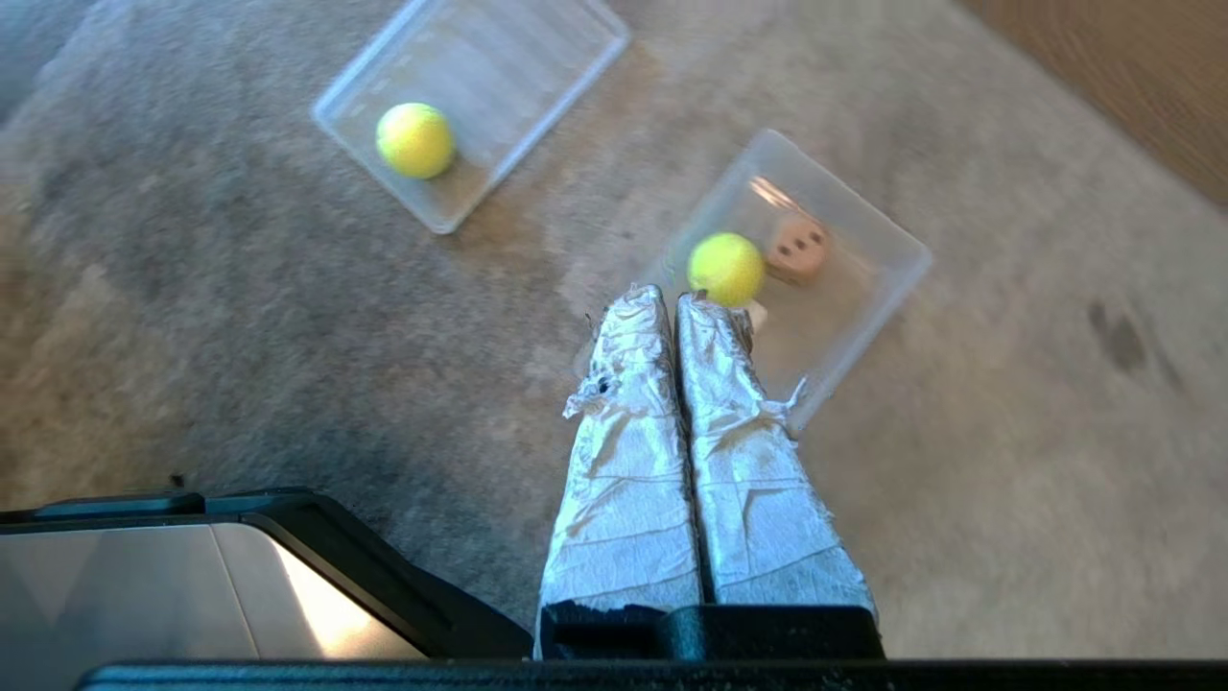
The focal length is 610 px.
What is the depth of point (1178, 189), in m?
0.57
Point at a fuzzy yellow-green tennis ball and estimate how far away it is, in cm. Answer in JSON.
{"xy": [415, 142], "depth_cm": 53.5}
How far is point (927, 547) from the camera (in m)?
0.57
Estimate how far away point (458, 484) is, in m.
0.59
